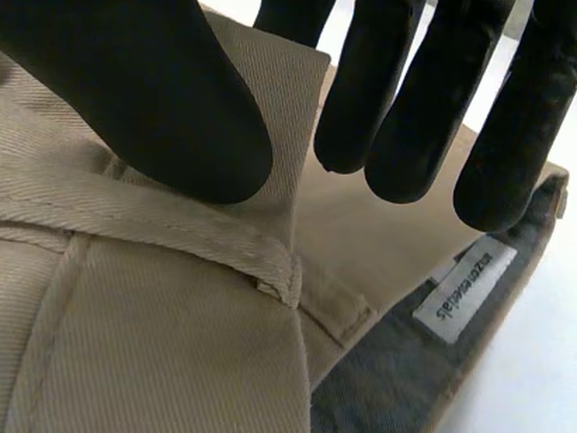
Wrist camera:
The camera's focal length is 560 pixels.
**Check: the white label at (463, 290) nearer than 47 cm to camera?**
Yes

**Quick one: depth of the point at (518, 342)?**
Its depth is about 20.0 cm.

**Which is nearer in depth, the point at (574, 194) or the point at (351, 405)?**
The closer one is the point at (351, 405).

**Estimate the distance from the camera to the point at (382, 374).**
17.6 cm or so.

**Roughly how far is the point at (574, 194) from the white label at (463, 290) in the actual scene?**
It comes to 14.1 cm.

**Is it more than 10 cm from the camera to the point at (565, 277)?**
Yes

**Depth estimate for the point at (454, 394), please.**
It's 17.5 cm away.

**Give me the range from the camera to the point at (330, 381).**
Approximately 17.1 cm.

